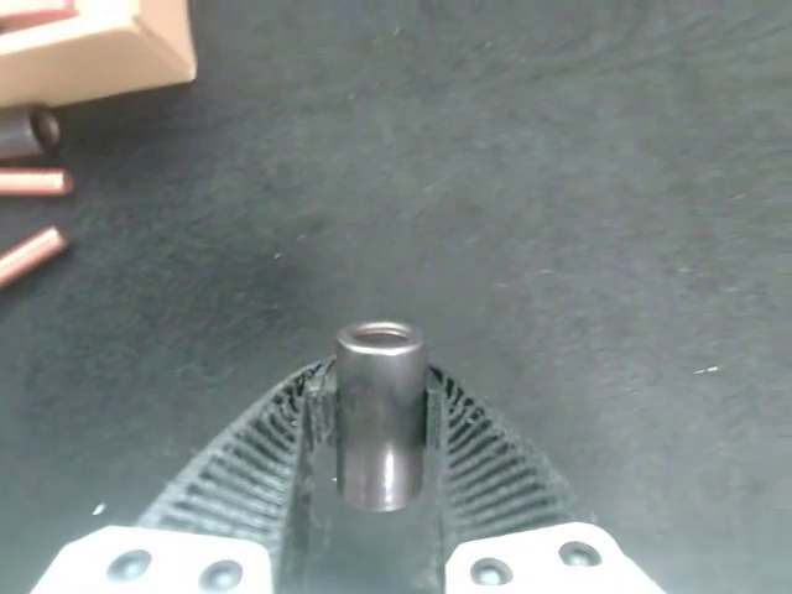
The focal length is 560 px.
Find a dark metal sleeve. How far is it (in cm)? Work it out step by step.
Pixel: (380, 427)
Edge pixels: (335, 417), (426, 417)
Apparent size = 426 - 335 = 91 px
Real size ≈ 2.0 cm
Distance from the camera = focal length × real size / apparent size = 560 × 2.0 / 91 = 12.3 cm
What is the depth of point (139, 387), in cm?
20.3
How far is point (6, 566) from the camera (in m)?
0.205
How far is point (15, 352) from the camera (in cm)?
20.7
